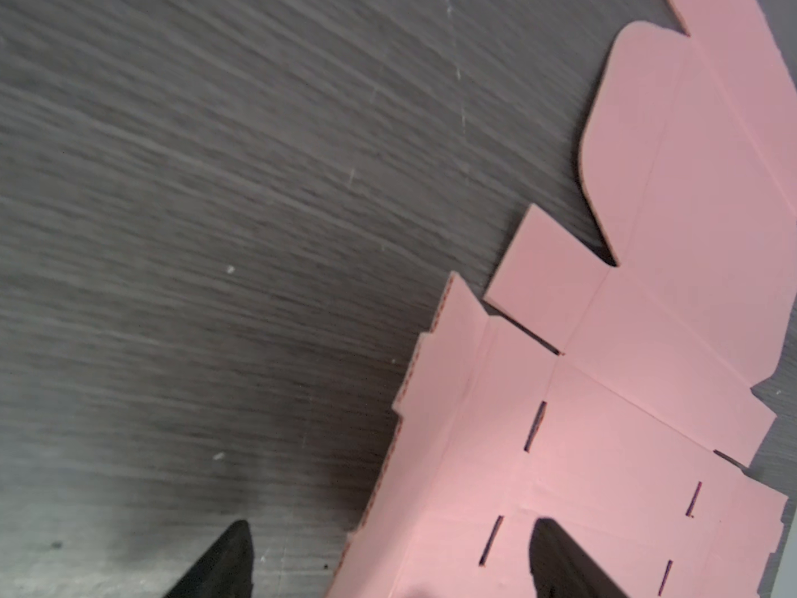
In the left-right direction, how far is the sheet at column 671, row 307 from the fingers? Right by 13 cm
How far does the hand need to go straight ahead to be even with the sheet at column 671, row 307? Approximately 10 cm
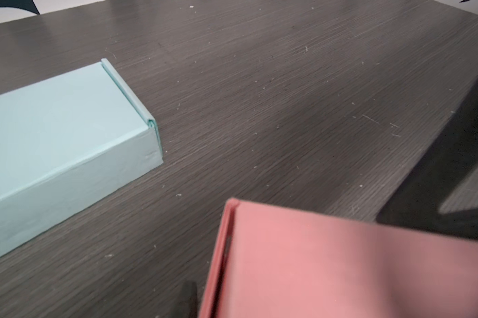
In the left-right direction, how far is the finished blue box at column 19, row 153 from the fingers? Left by 12 cm
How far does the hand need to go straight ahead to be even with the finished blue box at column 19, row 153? Approximately 8 cm
